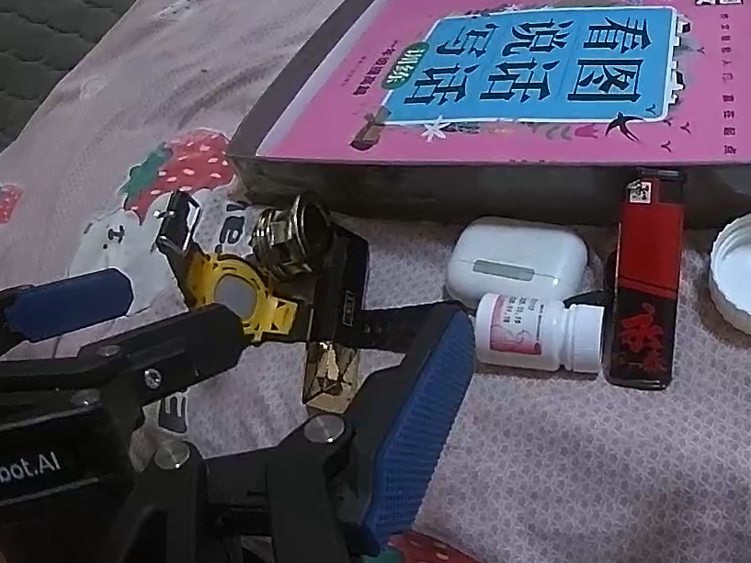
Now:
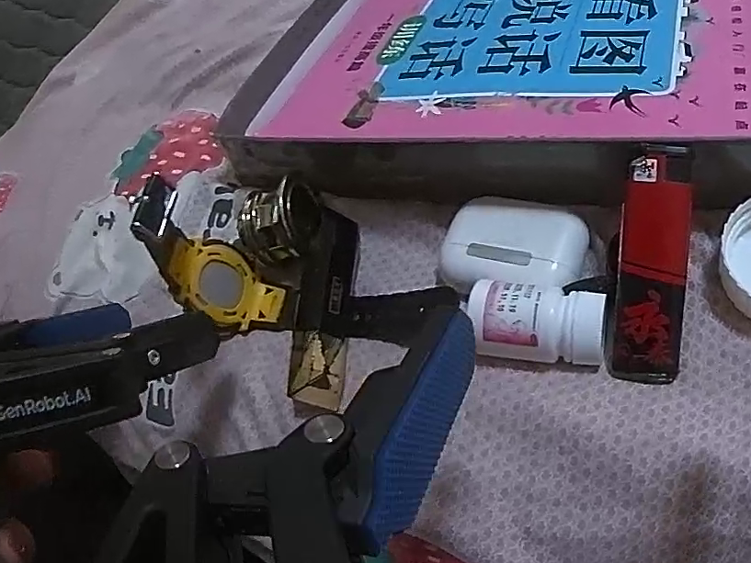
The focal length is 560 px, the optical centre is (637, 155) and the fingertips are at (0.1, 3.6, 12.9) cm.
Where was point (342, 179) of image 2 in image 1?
[353, 199]
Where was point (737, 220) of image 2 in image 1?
[725, 239]
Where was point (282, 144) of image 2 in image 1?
[293, 164]
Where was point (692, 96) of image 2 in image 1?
[683, 123]
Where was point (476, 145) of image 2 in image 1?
[480, 168]
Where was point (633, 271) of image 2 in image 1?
[629, 285]
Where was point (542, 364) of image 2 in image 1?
[545, 371]
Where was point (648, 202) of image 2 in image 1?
[643, 222]
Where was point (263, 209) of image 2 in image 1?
[277, 226]
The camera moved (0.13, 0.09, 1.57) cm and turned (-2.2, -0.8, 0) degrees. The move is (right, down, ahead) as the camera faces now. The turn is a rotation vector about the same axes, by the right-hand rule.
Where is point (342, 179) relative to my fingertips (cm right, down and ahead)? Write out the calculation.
Same point in image 1: (353, 199)
Lens distortion: too large to triangulate
Depth ~ 22.2 cm
Right of the camera ~ -13.0 cm
Down from the camera ~ 1.1 cm
Offset = (right, down, depth) - fingertips = (-13.0, 1.1, 22.2) - (0.1, 3.6, 12.9) = (-13.1, -2.5, 9.3) cm
Between the fingers? no
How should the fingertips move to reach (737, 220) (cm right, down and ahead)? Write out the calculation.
Same point in image 1: (725, 239)
Lens distortion: small
With the camera's turn undone = (725, 239) rotated by (2.2, 0.8, 0) degrees = (733, 217)
Disparity in x = 733 - 737 = -4 px, too small to triangulate
Depth ~ 19.3 cm
Right of the camera = (x - centre x) * depth / focal length = (737 - 637) * 19.3 / 560 = 3.4 cm
Down from the camera = (y - centre y) * depth / focal length = (220 - 155) * 19.3 / 560 = 2.2 cm
Offset = (right, down, depth) - fingertips = (3.4, 2.2, 19.3) - (0.1, 3.6, 12.9) = (3.3, -1.4, 6.4) cm
Between the fingers? no
